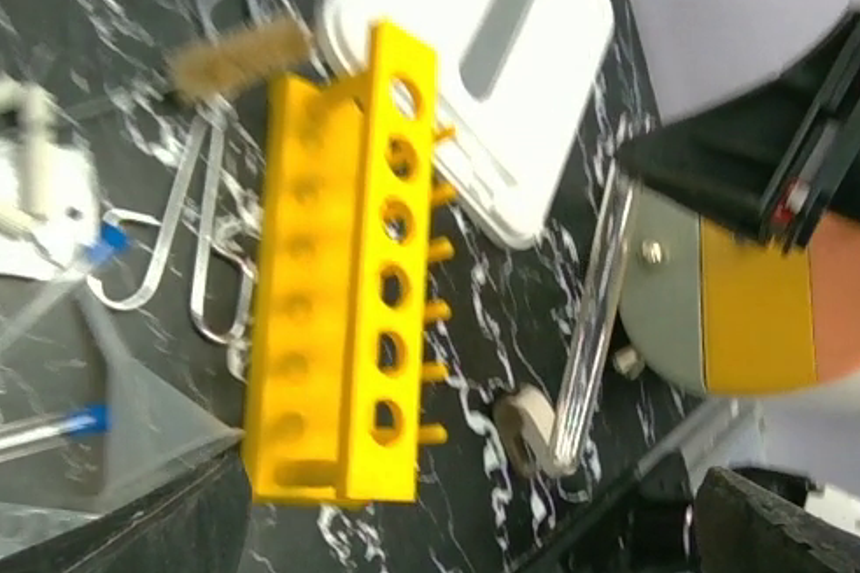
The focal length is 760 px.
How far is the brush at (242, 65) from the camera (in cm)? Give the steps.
True size: about 3.0 cm
Opposite edges: (231, 30), (250, 86)
Size in the image = sqrt((250 - 231)^2 + (86 - 30)^2) = 59 px
Depth = focal length * true size / size in the image = 760 * 3.0 / 59 = 38.6 cm
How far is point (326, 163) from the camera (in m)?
0.382
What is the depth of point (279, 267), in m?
0.386
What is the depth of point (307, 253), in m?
0.381
